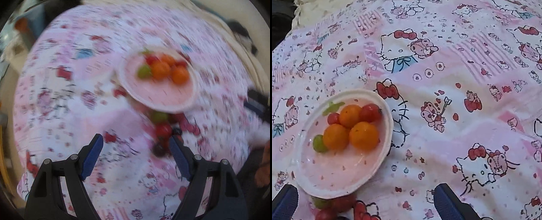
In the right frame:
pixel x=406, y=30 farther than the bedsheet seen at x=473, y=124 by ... 15 centimetres.
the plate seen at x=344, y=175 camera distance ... 25 centimetres.
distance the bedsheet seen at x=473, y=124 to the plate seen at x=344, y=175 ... 21 centimetres.
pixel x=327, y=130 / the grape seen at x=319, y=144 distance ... 3 centimetres.
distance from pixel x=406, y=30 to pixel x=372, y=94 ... 19 centimetres.
